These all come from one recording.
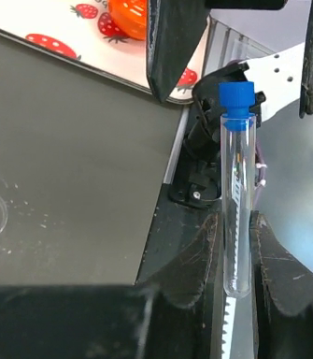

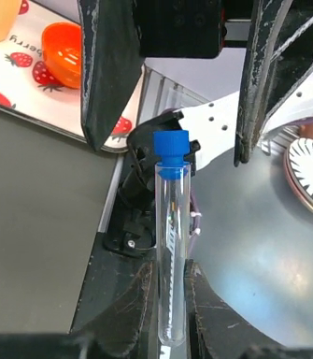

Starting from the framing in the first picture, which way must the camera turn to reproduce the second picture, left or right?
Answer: right
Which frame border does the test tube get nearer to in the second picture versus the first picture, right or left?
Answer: left
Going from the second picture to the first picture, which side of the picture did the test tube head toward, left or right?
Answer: right
